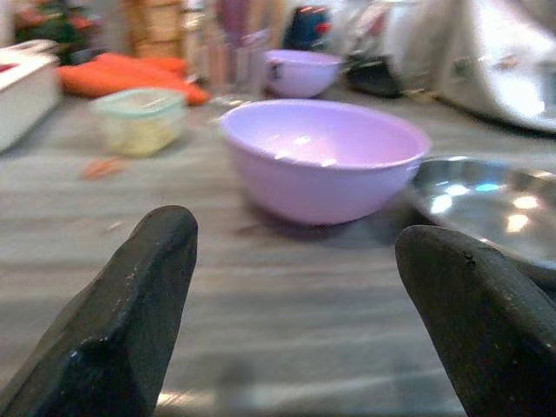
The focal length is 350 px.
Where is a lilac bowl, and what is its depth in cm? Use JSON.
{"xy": [334, 175], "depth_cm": 19.4}
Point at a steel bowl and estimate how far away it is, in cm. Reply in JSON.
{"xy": [499, 203], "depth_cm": 28.5}
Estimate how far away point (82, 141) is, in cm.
35.8
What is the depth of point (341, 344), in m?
0.17
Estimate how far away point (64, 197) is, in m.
0.26
